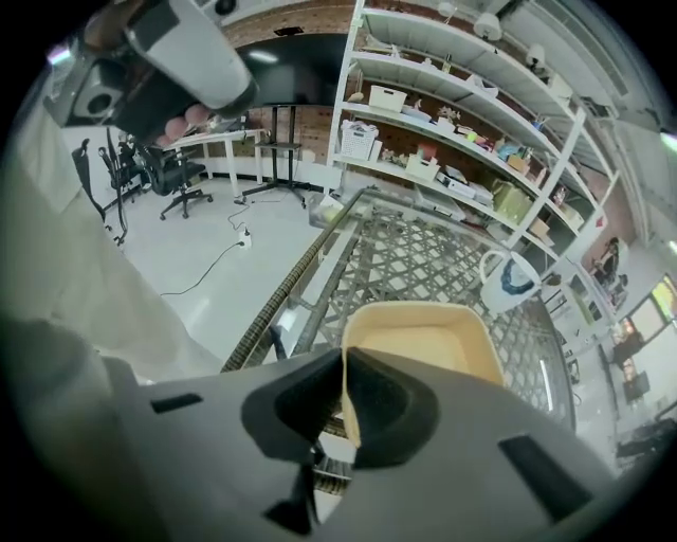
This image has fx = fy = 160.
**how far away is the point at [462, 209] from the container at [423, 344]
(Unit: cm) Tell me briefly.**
About 220.6cm apart.

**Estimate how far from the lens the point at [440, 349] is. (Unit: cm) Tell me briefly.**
14.8cm, roughly.

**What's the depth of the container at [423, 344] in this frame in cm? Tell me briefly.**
Maybe 14.9cm.

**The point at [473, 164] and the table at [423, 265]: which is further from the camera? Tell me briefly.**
The point at [473, 164] is further away.

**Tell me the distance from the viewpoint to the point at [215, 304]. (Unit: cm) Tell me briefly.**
80.6cm from the camera.

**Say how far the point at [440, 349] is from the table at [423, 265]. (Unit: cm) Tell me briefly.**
The distance is about 18.2cm.

